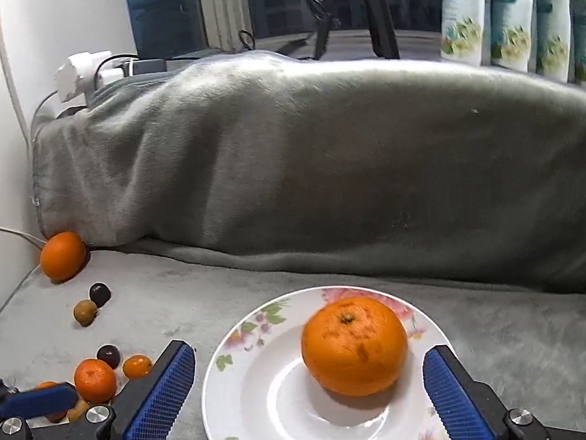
lens-to-dark fruit at (108, 354) distance	26.3 centimetres
true width of the orange at (353, 342)	7.2 centimetres
the orange at (353, 342) depth estimate	20.0 centimetres
